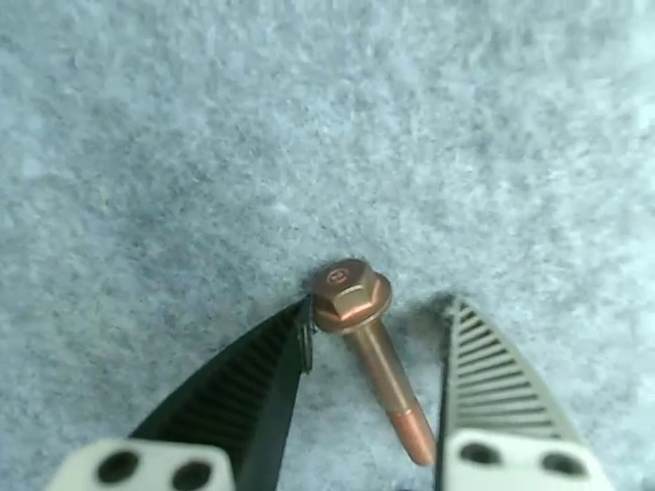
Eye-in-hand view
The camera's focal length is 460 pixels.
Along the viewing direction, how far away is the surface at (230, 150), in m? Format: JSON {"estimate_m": 0.105}
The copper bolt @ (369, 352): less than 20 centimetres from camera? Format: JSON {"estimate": true}
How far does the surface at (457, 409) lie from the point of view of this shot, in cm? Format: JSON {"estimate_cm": 8.5}
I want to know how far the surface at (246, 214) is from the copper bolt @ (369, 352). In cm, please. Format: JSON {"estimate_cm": 4.6}
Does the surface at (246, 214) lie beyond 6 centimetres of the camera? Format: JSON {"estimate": true}
